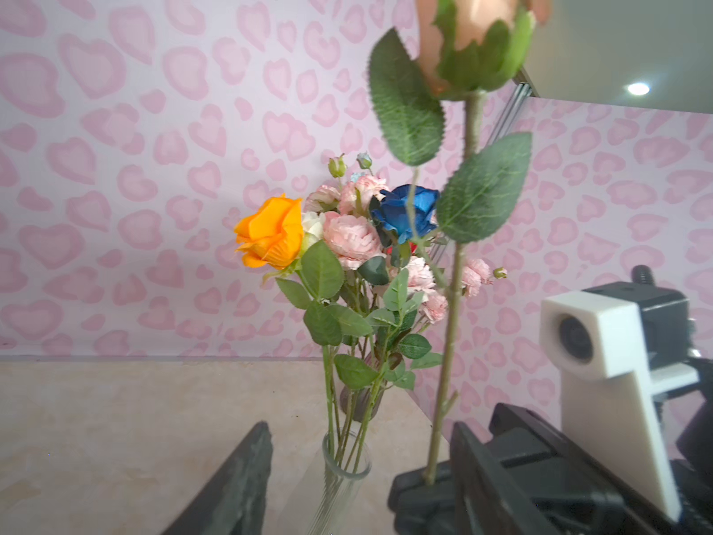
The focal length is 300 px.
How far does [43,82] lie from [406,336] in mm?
581

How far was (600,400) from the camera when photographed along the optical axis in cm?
13.8

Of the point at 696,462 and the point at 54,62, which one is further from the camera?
the point at 54,62

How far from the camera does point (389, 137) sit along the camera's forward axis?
0.366 ft

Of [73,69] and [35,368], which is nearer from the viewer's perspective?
[73,69]

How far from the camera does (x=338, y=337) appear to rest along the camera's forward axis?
11.75 inches

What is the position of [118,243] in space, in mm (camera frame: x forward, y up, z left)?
(530, 39, 420)

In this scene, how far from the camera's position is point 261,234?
248 mm

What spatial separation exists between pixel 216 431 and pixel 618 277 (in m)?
0.91

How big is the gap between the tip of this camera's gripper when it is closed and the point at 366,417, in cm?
30.7

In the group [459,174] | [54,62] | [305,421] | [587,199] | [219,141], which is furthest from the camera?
[587,199]

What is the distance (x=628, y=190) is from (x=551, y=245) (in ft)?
0.63

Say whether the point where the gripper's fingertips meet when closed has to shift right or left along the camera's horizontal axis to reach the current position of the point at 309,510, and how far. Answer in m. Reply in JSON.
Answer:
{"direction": "left", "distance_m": 0.059}

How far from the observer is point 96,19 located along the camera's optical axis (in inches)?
16.20

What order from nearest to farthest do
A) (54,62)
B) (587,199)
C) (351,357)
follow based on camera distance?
(351,357), (54,62), (587,199)

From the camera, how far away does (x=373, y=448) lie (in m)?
0.69

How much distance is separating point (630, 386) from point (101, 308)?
2.388 ft

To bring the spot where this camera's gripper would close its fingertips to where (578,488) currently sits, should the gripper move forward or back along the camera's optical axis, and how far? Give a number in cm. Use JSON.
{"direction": "forward", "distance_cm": 2.8}

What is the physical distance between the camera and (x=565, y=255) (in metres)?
0.77

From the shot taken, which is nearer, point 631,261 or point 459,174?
point 459,174

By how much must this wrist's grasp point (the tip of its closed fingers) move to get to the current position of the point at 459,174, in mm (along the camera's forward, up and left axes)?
(16, 83, -38)

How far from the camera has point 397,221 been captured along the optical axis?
292 mm

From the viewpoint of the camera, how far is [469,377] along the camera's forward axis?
2.915 feet

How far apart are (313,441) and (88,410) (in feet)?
1.27

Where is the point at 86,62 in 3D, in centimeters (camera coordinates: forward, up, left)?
(42.3, 27.0, 38.1)

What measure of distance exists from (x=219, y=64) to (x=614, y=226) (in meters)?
0.90

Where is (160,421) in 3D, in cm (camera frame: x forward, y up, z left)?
(51.2, -24.5, 33.5)
